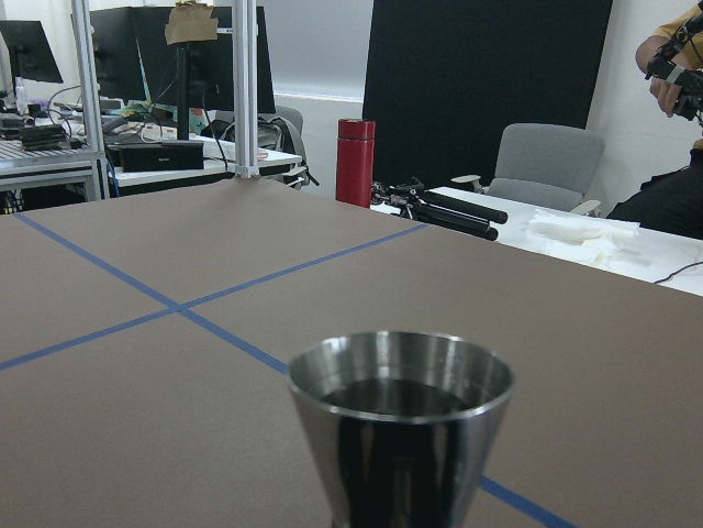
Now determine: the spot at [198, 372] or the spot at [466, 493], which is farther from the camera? It would be the spot at [198, 372].
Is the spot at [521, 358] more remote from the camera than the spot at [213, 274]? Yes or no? No
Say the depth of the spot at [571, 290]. It's about 52.9 centimeters away.
